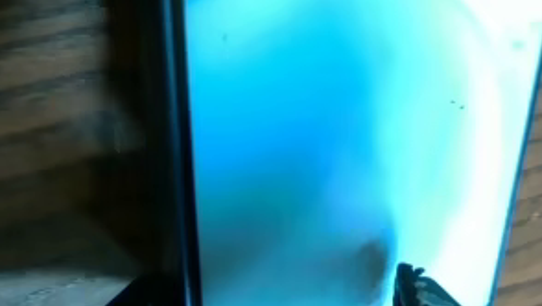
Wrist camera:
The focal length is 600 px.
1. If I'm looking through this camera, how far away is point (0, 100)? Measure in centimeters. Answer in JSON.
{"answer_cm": 8.2}
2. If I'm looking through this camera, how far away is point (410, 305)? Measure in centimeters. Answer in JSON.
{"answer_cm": 9.3}
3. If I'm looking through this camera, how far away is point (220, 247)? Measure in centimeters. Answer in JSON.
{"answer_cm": 9.0}
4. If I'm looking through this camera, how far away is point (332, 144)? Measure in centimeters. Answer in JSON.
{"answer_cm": 8.9}
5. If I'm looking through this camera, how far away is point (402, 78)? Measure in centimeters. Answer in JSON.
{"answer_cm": 8.9}
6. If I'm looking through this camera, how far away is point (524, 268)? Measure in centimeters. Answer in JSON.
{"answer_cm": 15.0}
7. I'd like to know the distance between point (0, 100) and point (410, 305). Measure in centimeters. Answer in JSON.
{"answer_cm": 6.6}
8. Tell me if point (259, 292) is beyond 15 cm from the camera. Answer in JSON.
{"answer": false}
